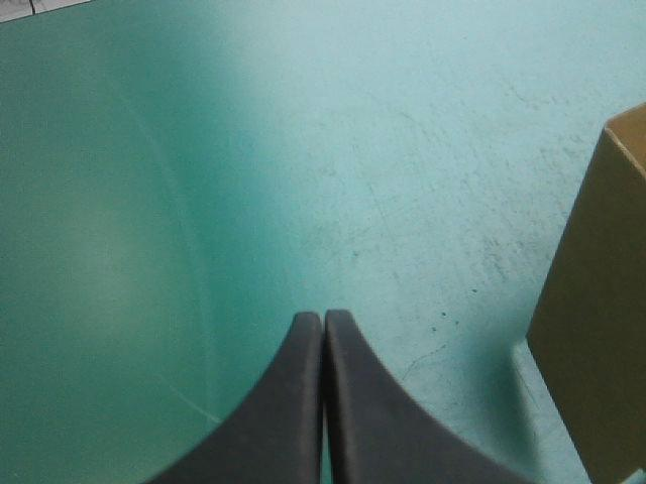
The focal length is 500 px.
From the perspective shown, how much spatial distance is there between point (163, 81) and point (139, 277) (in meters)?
0.19

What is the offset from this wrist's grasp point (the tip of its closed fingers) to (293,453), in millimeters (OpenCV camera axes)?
(-5, -1, -56)

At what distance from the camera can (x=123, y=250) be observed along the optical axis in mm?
385

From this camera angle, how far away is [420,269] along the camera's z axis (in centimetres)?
36.5

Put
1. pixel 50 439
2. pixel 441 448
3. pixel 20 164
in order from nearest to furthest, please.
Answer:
pixel 441 448
pixel 50 439
pixel 20 164

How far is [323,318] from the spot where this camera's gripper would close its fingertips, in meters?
0.22

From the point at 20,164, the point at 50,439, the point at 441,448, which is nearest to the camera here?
the point at 441,448

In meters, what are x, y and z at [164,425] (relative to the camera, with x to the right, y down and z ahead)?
(-0.101, 0.136, 0.329)

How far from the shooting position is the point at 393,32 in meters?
0.47

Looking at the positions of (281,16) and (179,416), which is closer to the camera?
(179,416)

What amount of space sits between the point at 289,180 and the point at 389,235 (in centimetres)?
9.2

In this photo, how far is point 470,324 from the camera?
34.6cm

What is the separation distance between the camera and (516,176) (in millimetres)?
394

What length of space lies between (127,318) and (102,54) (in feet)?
0.86

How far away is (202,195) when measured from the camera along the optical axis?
1.320ft

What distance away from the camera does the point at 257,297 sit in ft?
1.19

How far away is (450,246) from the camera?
1.220 feet

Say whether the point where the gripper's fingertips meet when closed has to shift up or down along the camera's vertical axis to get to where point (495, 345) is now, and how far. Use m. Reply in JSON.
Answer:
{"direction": "down", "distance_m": 0.055}

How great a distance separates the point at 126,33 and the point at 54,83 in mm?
82

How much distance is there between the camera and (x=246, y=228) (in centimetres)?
38.7

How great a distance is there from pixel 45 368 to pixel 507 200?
1.169ft

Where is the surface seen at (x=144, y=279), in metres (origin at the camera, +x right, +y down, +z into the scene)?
(-0.130, 0.047, 0.374)

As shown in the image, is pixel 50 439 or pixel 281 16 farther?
pixel 281 16

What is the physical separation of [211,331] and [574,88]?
35.8cm

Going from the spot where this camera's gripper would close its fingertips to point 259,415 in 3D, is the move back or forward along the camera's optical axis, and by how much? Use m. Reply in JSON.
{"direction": "back", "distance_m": 0.045}

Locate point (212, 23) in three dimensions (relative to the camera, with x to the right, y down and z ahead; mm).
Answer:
(-103, -188, 486)

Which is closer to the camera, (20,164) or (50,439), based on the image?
(50,439)
